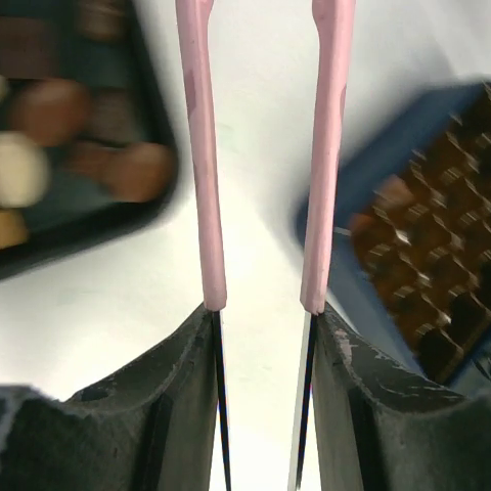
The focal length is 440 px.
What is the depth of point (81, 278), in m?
0.254
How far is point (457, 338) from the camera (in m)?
0.363
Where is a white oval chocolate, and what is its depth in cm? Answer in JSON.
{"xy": [9, 161], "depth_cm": 21.4}
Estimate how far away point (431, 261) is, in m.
0.336
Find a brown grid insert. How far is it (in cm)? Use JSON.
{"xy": [446, 232], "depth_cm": 33.8}
